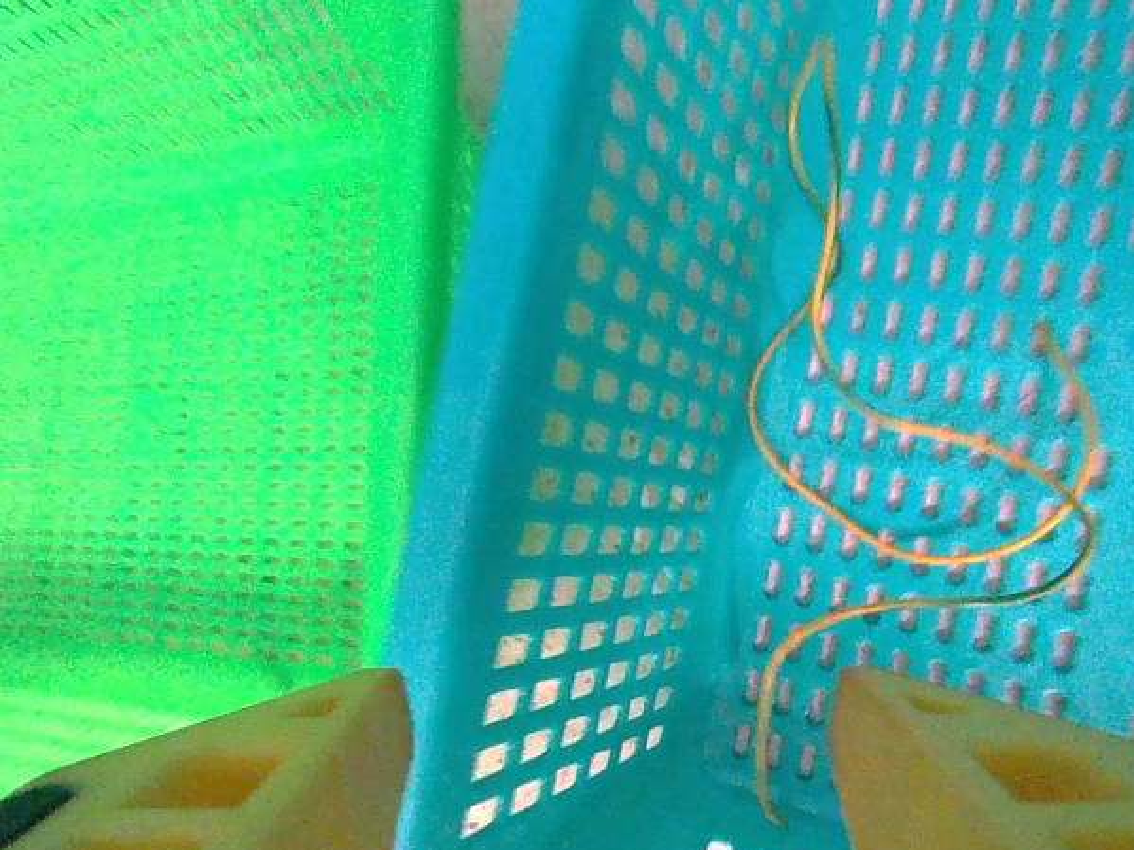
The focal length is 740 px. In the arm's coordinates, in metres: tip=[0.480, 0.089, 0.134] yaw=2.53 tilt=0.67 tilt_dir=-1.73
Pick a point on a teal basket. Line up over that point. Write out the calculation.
Teal basket: pixel (616, 565)
Spot straight below the gripper: (759, 609)
Offset right in the picture ≈ -0.023 m
Offset up in the picture ≈ 0.015 m
Picture right, in the arm's axes = (cos(yaw), sin(yaw)) = (cos(2.53), sin(2.53)) = (-0.819, 0.574)
Picture up, in the arm's axes = (-sin(yaw), cos(yaw)) = (-0.574, -0.819)
Move = offset right * picture right + offset up * picture up = -0.023 * (-0.819, 0.574) + 0.015 * (-0.574, -0.819) = (0.010, -0.025) m
Goal = tip + move = (0.480, 0.089) + (0.010, -0.025) = (0.490, 0.064) m
Length of the move = sqrt(0.010^2 + (-0.025)^2) = 0.027 m
Lined up before moving (within 0.02 m)? 0.027 >= 0.02, so no
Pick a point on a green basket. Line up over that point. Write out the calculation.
Green basket: pixel (233, 163)
Spot straight below the gripper: (759, 609)
Offset right in the picture ≈ -0.189 m
Offset up in the picture ≈ 0.160 m
Picture right, in the arm's axes = (cos(yaw), sin(yaw)) = (cos(2.53), sin(2.53)) = (-0.819, 0.574)
Picture up, in the arm's axes = (-sin(yaw), cos(yaw)) = (-0.574, -0.819)
Move = offset right * picture right + offset up * picture up = -0.189 * (-0.819, 0.574) + 0.160 * (-0.574, -0.819) = (0.063, -0.240) m
Goal = tip + move = (0.480, 0.089) + (0.063, -0.240) = (0.543, -0.151) m
Length of the move = sqrt(0.063^2 + (-0.240)^2) = 0.248 m
Lined up before moving (within 0.02 m)? 0.248 >= 0.02, so no
